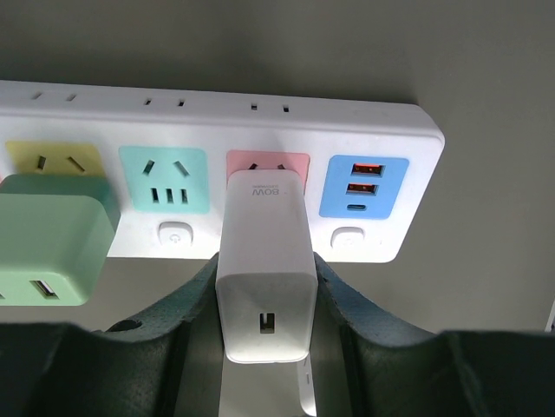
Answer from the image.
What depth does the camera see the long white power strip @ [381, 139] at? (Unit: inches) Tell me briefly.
The long white power strip @ [381, 139] appears at a camera distance of 5.1 inches.

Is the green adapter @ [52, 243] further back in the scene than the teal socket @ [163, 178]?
Nope.

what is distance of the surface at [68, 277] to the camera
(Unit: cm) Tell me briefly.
The surface at [68, 277] lies at roughly 10.3 centimeters from the camera.

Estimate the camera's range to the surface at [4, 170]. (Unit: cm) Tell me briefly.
Seen from the camera, the surface at [4, 170] lies at a depth of 12.7 centimeters.

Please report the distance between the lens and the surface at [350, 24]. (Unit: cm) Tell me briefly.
In camera coordinates, the surface at [350, 24] has a depth of 13.0 centimeters.

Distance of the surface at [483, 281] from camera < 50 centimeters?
Yep.

